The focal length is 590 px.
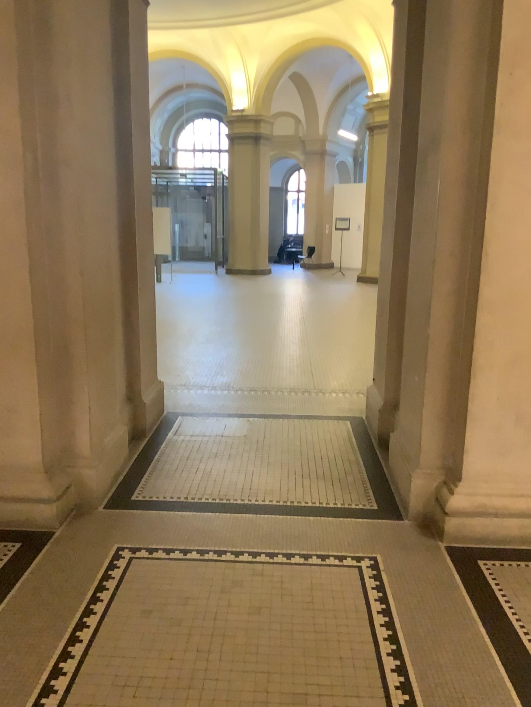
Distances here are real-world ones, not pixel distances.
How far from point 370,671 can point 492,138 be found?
2226mm

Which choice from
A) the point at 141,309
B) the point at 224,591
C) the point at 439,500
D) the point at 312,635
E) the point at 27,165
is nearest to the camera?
the point at 312,635

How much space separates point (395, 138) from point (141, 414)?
2.52 m

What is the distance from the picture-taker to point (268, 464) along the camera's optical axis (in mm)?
3770

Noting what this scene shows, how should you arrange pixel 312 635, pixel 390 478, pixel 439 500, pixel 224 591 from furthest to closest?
pixel 390 478 → pixel 439 500 → pixel 224 591 → pixel 312 635

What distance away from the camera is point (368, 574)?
258 centimetres

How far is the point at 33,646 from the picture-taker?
83.0 inches

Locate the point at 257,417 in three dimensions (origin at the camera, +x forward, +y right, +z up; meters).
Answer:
(4.59, -0.06, -0.56)

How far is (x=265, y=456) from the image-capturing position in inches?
153

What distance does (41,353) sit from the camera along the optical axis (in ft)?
9.41

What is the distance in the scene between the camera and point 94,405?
3303 mm

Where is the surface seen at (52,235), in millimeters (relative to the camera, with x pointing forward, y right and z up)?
(2850, -1028, 539)

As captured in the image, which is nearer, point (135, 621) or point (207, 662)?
point (207, 662)

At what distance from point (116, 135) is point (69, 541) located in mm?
2191

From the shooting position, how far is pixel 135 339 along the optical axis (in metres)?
3.93

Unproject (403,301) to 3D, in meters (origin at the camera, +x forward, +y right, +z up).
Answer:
(3.95, 0.94, 0.30)

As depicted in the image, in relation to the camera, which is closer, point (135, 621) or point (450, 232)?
point (135, 621)

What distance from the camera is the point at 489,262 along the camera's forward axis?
2.68 m

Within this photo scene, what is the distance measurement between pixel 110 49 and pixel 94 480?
2.31 metres

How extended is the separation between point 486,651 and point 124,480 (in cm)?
214

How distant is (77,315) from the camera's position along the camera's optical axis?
10.2 ft

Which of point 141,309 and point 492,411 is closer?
point 492,411

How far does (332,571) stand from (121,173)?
2.48 m
